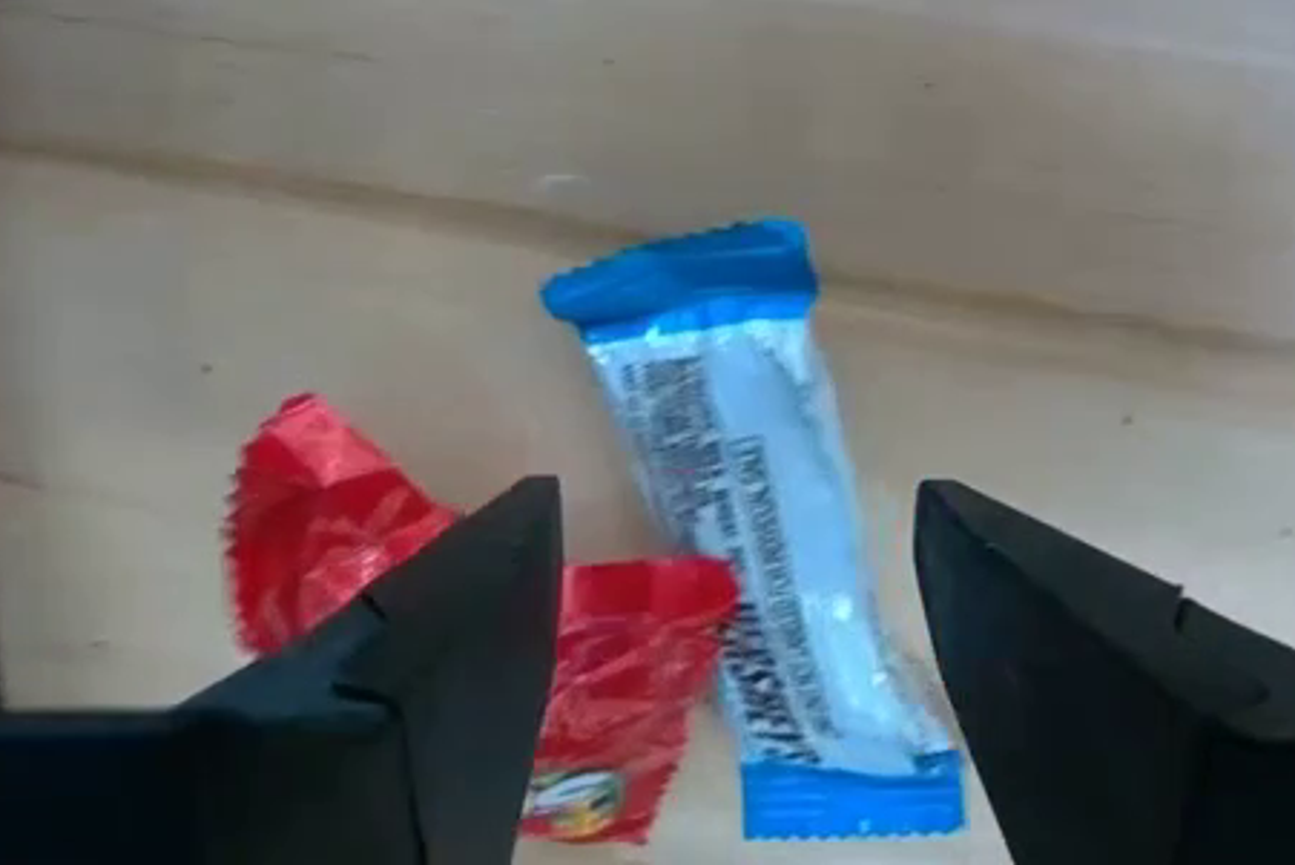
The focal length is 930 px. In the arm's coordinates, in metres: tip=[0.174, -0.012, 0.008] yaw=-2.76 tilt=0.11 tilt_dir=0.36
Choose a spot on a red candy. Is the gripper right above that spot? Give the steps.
Red candy: at (334, 518)
Where the gripper would land: (744, 497)
Gap right in the picture ≈ -0.051 m
Gap up in the picture ≈ -0.003 m
Picture right, in the arm's axes = (cos(yaw), sin(yaw)) = (cos(-2.76), sin(-2.76)) = (-0.928, -0.372)
Picture up, in the arm's axes = (-sin(yaw), cos(yaw)) = (0.372, -0.928)
Move = gap right × picture right + gap up × picture up = -0.051 × (-0.928, -0.372) + (-0.003) × (0.372, -0.928) = (0.046, 0.022) m
New position = tip + move = (0.174, -0.012) + (0.046, 0.022) = (0.220, 0.010) m
Distance to move = √(0.046² + 0.022²) = 0.051 m
Lined up (within 0.02 m)? 0.051 ≥ 0.02, so no
